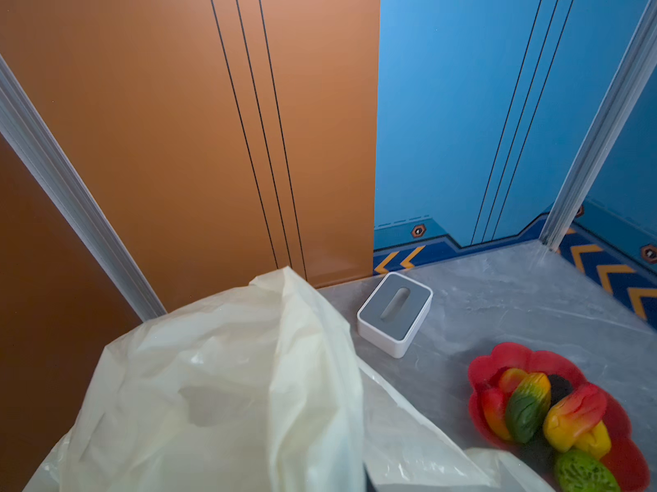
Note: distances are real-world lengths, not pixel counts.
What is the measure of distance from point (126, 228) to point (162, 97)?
11.29 inches

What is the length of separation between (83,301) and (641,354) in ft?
3.767

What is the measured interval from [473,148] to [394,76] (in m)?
0.278

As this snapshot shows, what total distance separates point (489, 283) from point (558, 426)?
39.0cm

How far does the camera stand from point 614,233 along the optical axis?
2.432ft

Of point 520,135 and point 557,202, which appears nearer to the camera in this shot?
point 520,135

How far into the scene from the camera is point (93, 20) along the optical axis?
0.403m

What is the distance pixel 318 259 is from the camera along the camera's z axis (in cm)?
77.5

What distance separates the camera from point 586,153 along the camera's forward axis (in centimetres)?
74.2

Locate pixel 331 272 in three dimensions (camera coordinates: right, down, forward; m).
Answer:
(0.008, 0.071, 0.814)

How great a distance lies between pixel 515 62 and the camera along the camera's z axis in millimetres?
581

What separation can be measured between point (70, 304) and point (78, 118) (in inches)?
12.12

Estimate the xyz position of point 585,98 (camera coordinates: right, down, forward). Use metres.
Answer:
(0.615, -0.331, 0.664)

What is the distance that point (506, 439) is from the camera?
19.07 inches

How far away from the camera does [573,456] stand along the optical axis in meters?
0.421

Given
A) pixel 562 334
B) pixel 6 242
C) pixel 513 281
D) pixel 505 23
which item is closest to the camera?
pixel 6 242

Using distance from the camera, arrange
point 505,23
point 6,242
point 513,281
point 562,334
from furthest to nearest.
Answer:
point 513,281 > point 562,334 > point 505,23 > point 6,242

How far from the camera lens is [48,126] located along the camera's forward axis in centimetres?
46.4

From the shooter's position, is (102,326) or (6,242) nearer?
(6,242)

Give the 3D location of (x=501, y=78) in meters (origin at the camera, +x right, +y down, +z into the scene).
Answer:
(0.372, -0.338, 0.595)

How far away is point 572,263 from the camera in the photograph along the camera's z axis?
864 millimetres

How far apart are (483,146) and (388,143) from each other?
25.7 cm

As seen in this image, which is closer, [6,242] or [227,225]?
[6,242]
